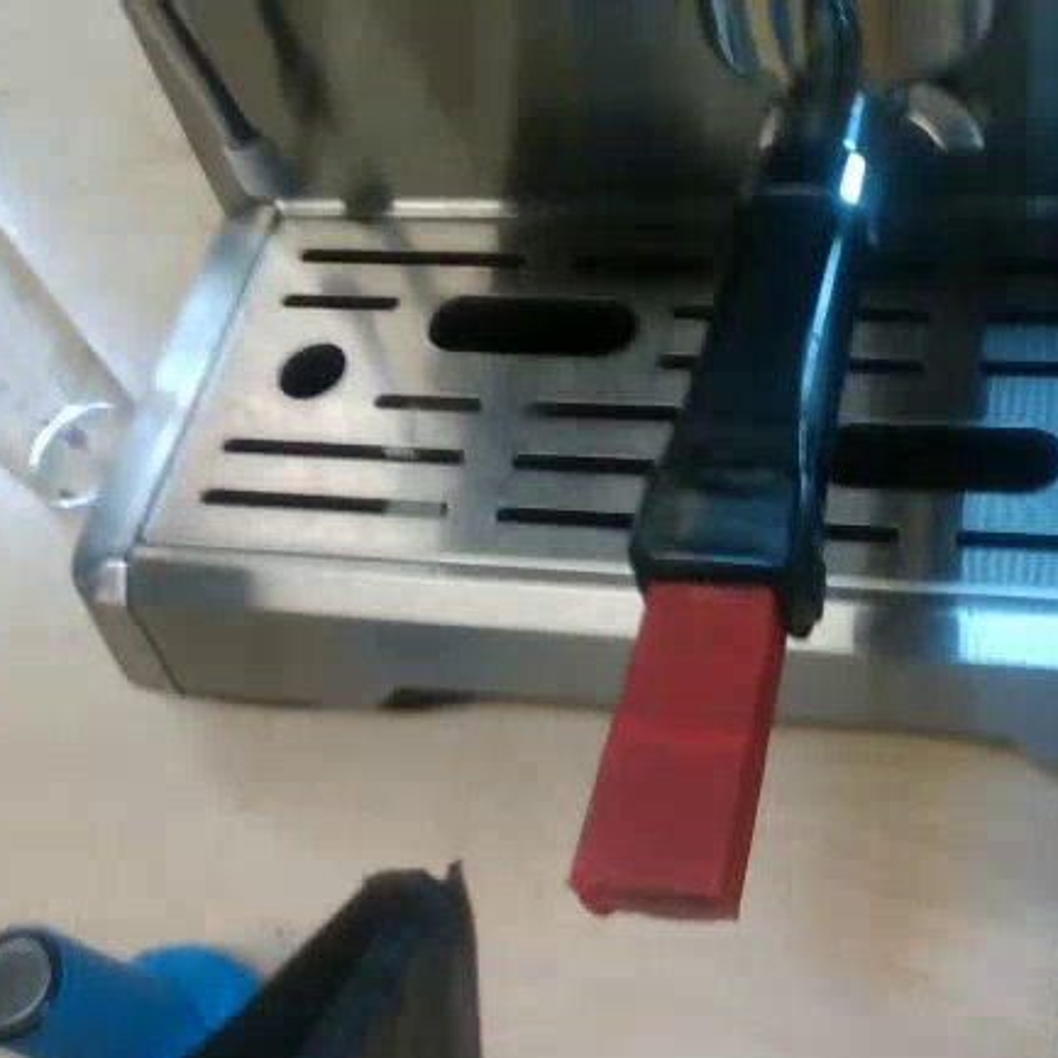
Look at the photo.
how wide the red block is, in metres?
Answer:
About 0.022 m, judging by the image.
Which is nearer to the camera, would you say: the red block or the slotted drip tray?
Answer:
The red block.
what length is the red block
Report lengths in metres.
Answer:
around 0.048 m
